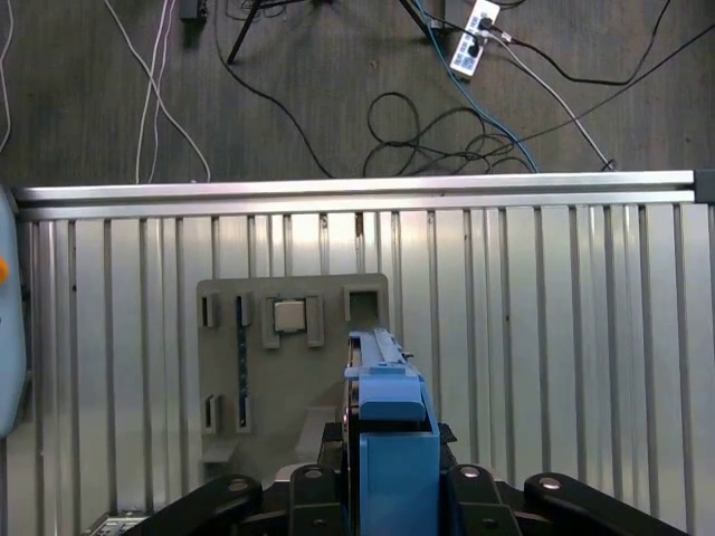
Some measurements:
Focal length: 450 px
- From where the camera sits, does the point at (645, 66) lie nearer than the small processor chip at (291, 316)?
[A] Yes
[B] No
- B
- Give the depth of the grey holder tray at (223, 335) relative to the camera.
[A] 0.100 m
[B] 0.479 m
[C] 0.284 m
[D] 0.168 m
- B
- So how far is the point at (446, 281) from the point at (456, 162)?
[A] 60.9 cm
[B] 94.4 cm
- B
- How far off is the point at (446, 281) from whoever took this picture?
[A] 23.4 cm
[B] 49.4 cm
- B
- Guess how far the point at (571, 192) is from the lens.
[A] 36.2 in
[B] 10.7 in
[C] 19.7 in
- C
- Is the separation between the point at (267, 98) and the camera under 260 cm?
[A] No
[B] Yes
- B
